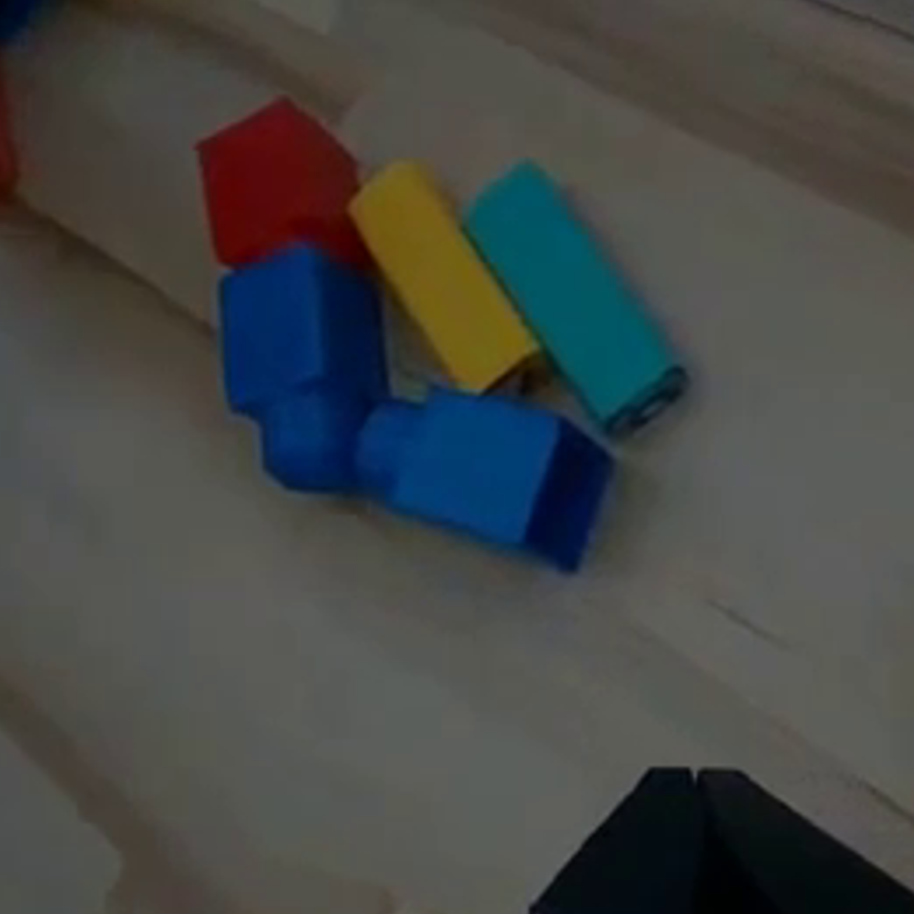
Which way, left or right in the camera view, would the blue block located at (600, 334) need to slide to close the horizontal gap with the yellow block located at (446, 285)?
A) left
B) right
A
Which side of the blue block located at (600, 334), right or left as the camera sees it, would you poke so that it slides farther from the red block located at (274, 159)?
A) right
B) left
B
Which should a helper touch first if told to work through the objects from right to left in this photo, the red block located at (274, 159) or the yellow block located at (446, 285)?
A) the red block
B) the yellow block
B
